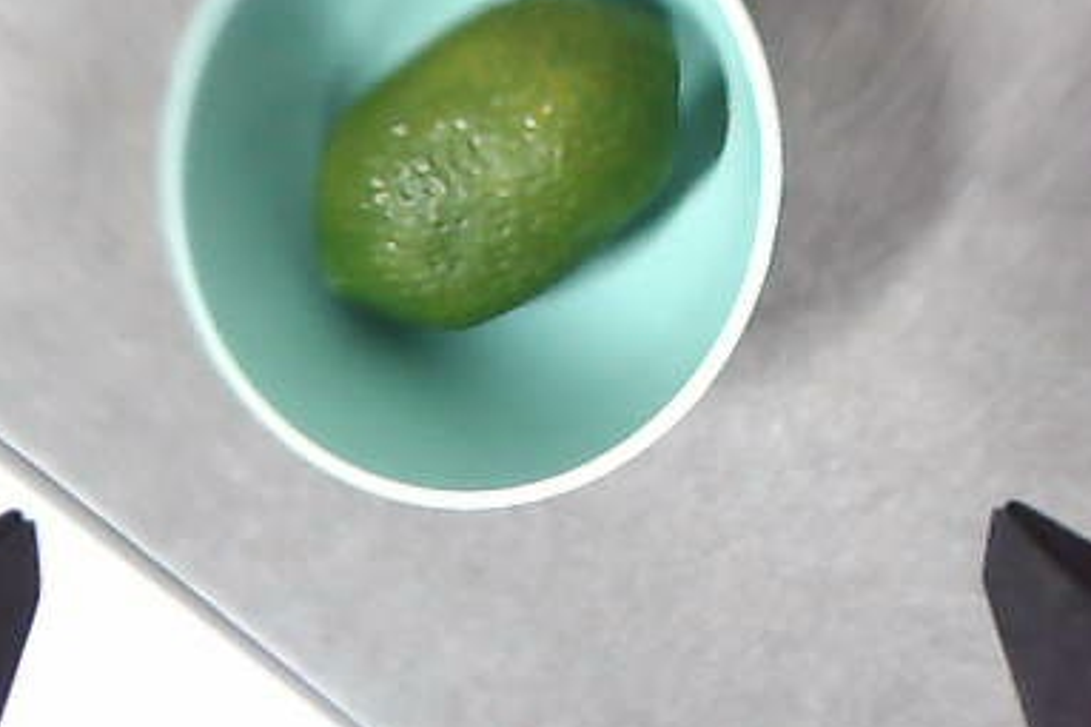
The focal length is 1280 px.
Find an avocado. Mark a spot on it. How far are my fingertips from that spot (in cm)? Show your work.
Where the fingertips would meet: at (522, 547), depth ≈ 12.3 cm
Avocado: at (499, 155), depth ≈ 23.8 cm
Ahead = object depth - fingertip depth = 23.8 - 12.3 = 11.5 cm
Right of the fingertips ≈ -0.3 cm
Down from the fingertips ≈ -4.5 cm
Distance = √(ahead² + right² + down²) = √(11.5² + (-0.3)² + (-4.5)²) = 12.4 cm
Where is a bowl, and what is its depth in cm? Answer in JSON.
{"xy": [192, 126], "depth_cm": 26.4}
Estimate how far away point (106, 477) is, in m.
0.329
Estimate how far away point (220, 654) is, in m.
0.317
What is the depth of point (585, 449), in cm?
22.6
